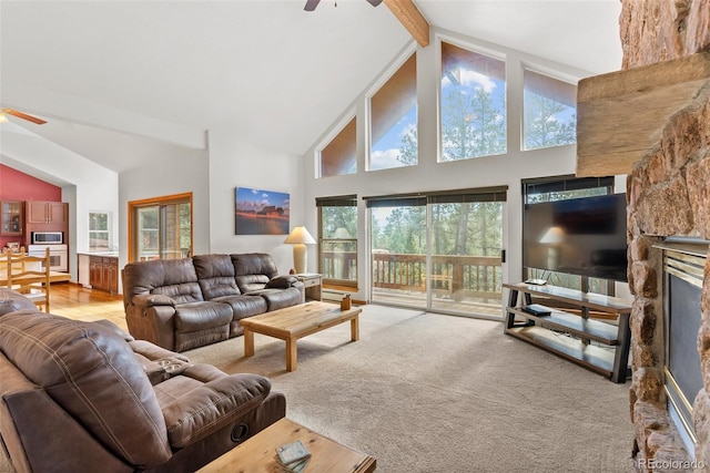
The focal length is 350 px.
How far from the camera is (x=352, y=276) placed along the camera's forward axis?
628 centimetres

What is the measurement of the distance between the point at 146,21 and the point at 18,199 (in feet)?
24.1

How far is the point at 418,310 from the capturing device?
536 centimetres

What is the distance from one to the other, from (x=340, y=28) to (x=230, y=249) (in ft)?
11.7

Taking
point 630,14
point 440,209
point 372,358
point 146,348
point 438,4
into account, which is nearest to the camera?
point 630,14

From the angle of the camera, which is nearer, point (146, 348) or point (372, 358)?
point (146, 348)

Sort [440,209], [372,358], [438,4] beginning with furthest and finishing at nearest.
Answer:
1. [440,209]
2. [438,4]
3. [372,358]

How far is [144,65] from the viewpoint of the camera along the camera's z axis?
12.8 feet

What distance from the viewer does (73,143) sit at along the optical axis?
6.06 meters

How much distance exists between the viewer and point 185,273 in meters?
4.34

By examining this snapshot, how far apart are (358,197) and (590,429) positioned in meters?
4.55

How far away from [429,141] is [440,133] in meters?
0.20

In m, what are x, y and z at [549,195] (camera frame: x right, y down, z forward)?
(2.49, -0.53, 4.44)

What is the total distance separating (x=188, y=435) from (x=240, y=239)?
455 cm

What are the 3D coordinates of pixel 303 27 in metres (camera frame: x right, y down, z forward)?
(-0.65, -2.63, 4.36)

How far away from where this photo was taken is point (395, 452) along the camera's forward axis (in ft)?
6.31

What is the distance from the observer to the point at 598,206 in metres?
3.21

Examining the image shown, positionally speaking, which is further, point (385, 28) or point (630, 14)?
point (385, 28)

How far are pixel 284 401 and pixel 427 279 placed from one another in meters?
3.99

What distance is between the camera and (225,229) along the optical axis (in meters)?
5.36

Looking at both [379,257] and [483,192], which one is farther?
[379,257]

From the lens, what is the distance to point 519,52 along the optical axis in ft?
15.0

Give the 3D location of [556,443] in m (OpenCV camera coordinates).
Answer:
(1.15, 1.19, 1.99)
